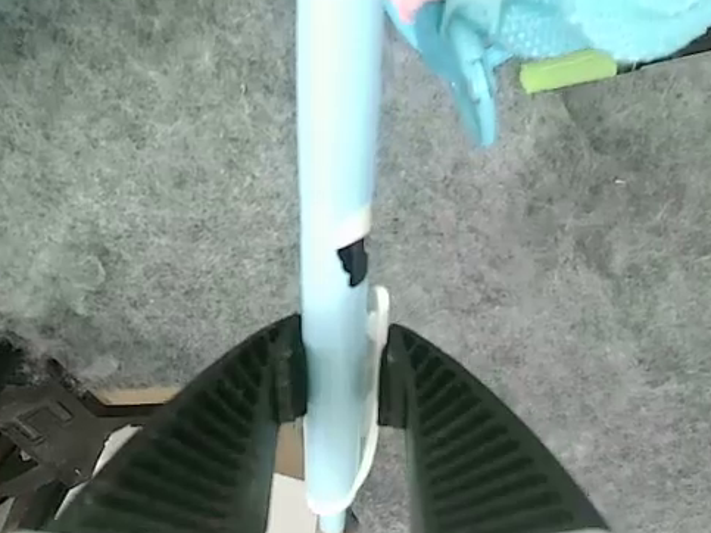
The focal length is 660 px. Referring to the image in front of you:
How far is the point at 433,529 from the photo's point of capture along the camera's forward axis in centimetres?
8.5

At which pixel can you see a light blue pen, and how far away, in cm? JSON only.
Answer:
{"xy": [339, 149], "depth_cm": 10.3}

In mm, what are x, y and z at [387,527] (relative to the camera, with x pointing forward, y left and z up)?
(273, -13, -105)

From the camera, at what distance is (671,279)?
0.721 feet

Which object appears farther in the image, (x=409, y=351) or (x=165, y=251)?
(x=165, y=251)

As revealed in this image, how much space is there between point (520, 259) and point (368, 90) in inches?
5.23

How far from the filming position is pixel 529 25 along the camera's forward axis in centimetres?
10.2

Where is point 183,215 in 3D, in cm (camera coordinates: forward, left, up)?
(21.8, 5.6, 1.7)

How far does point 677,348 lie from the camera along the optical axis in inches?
9.16

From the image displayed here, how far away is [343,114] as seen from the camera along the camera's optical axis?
10.0cm

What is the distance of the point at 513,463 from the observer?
0.311ft

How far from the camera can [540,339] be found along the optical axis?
233 mm

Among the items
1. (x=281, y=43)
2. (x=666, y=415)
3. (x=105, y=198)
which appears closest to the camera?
(x=281, y=43)

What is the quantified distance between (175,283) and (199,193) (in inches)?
1.40

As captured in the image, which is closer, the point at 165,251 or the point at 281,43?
the point at 281,43

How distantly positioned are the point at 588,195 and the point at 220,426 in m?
0.148

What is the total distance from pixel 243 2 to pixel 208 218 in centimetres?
6.9

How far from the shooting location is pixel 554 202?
0.208 m
